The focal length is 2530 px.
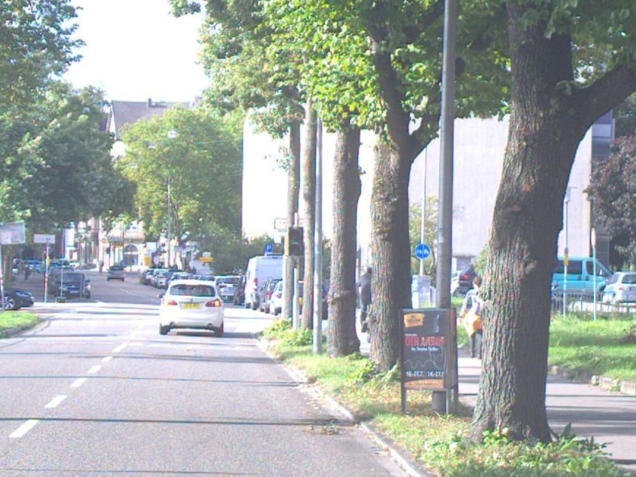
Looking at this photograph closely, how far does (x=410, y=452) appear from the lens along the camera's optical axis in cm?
2325

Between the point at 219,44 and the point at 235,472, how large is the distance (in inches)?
1821

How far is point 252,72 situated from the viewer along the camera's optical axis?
66692 millimetres

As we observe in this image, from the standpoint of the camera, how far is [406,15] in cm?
3237

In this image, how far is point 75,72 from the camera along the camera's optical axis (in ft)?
177

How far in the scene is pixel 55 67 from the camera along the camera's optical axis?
177 ft

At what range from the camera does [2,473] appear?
20.0 meters

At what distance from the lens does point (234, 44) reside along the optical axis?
2635 inches

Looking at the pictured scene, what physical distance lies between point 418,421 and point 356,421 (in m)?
2.09

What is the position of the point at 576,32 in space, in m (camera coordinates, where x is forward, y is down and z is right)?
(19.09, -1.53, 1.94)

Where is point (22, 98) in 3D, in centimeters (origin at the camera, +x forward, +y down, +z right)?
(5368, -294, -627)

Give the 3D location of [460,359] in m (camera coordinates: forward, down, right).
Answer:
(27.75, 1.31, 1.56)

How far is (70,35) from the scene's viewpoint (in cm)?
5281

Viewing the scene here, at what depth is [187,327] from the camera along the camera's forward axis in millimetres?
70780
